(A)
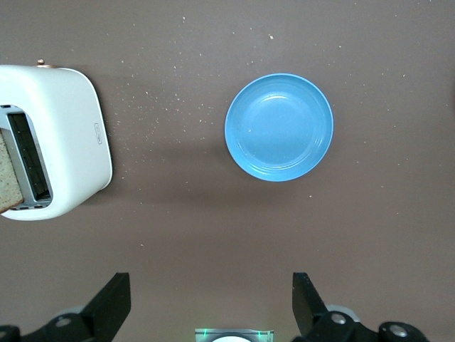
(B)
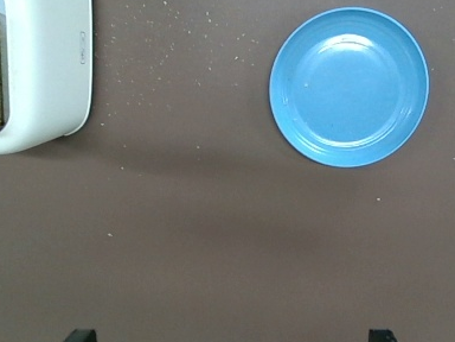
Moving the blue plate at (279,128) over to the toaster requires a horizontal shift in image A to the left.
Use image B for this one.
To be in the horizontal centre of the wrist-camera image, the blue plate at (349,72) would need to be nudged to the left.
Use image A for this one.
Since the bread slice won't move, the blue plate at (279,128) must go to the left in the image to meet it.
